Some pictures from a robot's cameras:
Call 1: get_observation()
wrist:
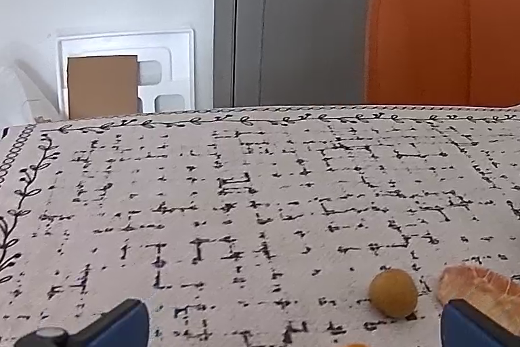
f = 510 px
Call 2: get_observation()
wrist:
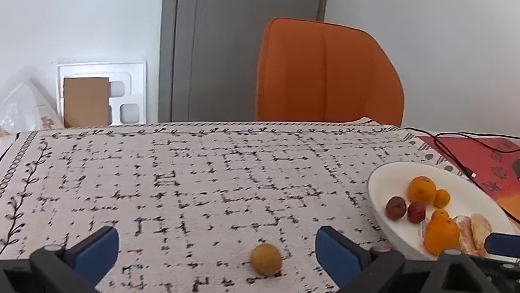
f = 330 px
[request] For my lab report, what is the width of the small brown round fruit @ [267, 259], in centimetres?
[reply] 2.8 cm
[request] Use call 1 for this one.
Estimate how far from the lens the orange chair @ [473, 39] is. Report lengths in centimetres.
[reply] 83.0 cm
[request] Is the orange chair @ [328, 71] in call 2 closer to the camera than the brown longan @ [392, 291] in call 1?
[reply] no
